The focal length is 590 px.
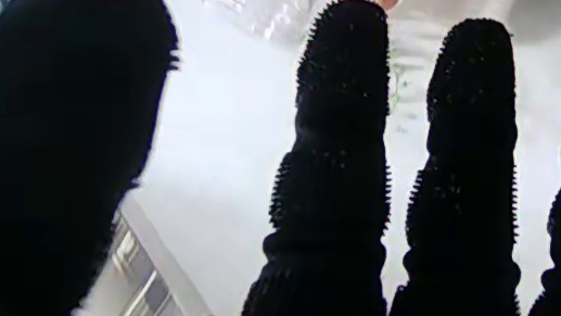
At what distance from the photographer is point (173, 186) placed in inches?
38.89

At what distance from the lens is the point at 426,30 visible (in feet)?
2.373

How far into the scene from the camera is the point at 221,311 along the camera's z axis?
2.936 feet

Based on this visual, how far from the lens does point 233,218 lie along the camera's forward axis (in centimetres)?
90.1

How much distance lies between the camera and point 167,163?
39.39 inches

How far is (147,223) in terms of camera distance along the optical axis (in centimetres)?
101.1
